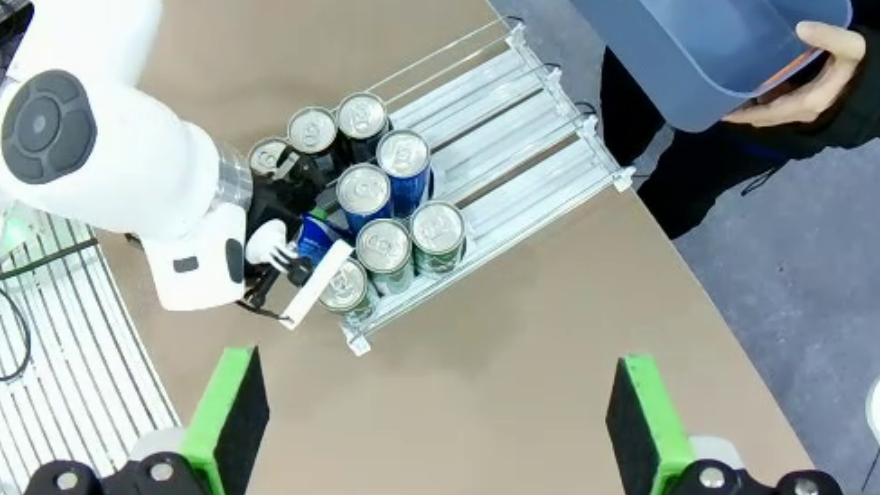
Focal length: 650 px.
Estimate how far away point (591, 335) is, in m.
0.70
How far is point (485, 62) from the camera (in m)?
0.81
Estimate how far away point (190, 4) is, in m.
0.85
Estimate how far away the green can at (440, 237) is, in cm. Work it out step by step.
Real span ≈ 4.8 cm
Edges: (412, 237), (465, 237)
Span in the image = 465 - 412 = 53 px
Depth = focal length · real span / span in the image = 650 · 4.8 / 53 = 58.9 cm
